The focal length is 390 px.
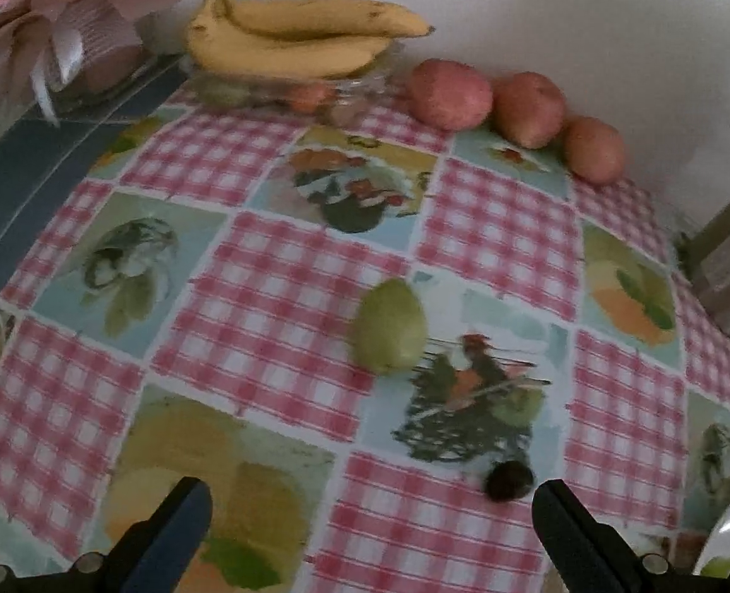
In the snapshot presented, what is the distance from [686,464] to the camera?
0.654 feet

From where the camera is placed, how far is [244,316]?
21.9 cm

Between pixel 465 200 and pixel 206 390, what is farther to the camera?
pixel 465 200

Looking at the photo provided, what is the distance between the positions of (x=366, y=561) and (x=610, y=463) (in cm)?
16.6

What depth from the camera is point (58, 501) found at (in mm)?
146

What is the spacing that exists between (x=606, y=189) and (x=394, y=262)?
0.275 m

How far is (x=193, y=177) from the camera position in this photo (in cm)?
27.3

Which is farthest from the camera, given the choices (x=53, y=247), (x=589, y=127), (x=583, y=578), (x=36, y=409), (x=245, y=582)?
(x=589, y=127)

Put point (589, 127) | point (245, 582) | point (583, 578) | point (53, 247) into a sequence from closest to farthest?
point (583, 578), point (245, 582), point (53, 247), point (589, 127)

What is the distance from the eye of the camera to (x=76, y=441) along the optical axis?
16.6 centimetres

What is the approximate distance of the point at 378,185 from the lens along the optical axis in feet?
0.933

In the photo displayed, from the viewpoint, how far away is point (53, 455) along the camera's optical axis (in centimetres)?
15.9

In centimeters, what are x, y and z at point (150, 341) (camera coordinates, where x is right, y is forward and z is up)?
(-12.7, 20.3, -2.2)

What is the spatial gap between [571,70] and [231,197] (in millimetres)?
352

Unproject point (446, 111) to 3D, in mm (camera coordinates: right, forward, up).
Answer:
(70, 316, 169)

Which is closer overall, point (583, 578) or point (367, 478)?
point (583, 578)

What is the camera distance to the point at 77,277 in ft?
0.723

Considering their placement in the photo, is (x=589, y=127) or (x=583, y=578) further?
(x=589, y=127)

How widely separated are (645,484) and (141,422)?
1.052 feet

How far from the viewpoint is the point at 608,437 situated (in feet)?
0.672

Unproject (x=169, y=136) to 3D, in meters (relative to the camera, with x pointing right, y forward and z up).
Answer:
(-0.174, 0.300, 0.153)

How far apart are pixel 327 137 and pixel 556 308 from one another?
0.227m

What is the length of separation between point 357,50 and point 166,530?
1.142 feet
